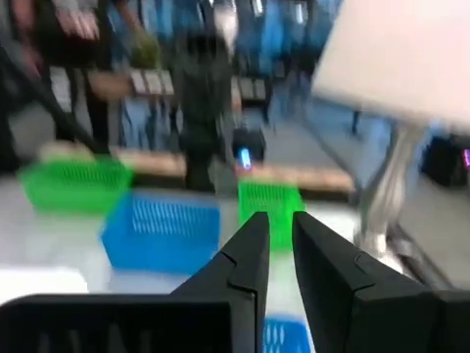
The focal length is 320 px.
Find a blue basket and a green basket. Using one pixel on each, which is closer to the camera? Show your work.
Blue basket: at (164, 250), depth ~ 41.8 cm
Green basket: at (79, 186), depth ~ 51.3 cm
Depths: 41.8 < 51.3
Answer: blue basket
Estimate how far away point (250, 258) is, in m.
0.072
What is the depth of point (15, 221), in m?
0.490
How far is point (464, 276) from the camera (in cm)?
204.9
